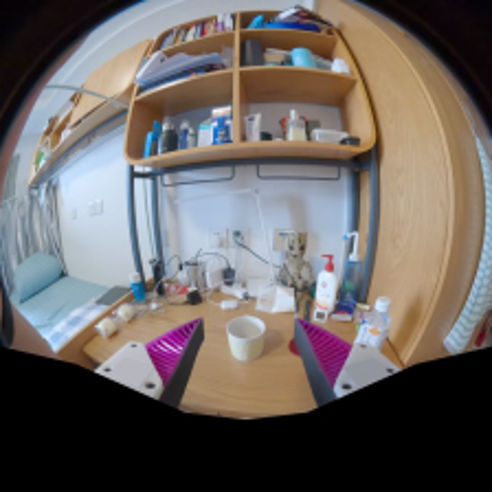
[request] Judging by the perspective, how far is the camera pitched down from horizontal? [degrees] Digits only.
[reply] 15
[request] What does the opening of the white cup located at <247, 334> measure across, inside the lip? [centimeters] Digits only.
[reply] 8.3
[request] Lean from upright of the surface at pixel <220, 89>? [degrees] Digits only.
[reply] 89
